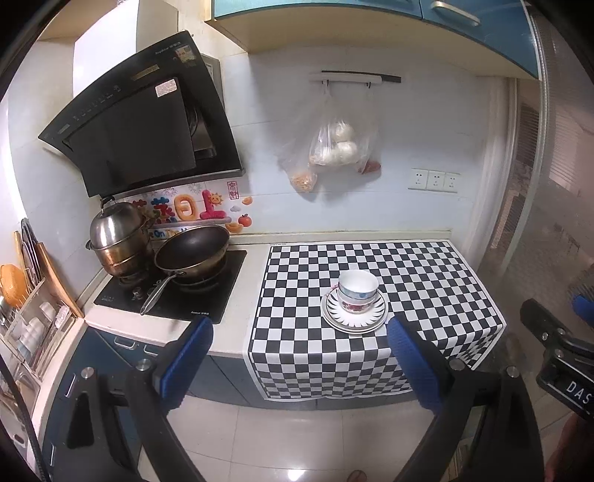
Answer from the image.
the lidded steel pot @ (117, 237) depth (from camera): 24.9 inches
Euclidean distance the dark frying pan @ (191, 250) to the spot at (343, 336): 25.2 inches
the dark frying pan @ (191, 250) observed depth: 32.6 inches
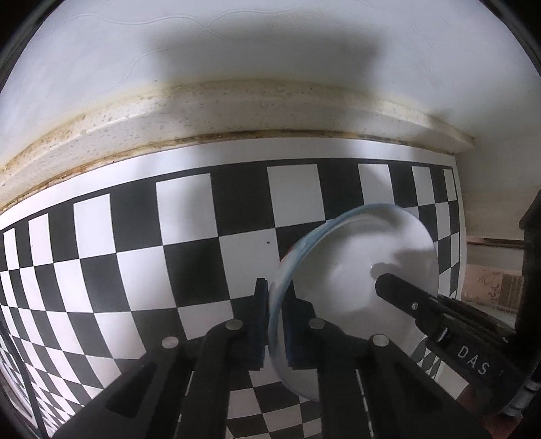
the checkered mat @ (135, 243) depth (from camera): 5.3 inches
Euclidean distance the spot at (321, 208) to the stained cream ledge @ (237, 111): 4.0 inches
the spot at (149, 283) observed depth: 5.4 inches
